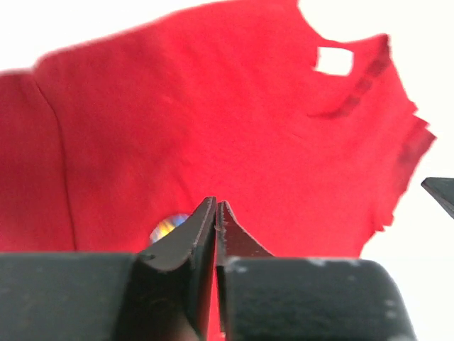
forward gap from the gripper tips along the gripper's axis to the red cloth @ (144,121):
0.047 metres.
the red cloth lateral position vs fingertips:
0.044 metres left.
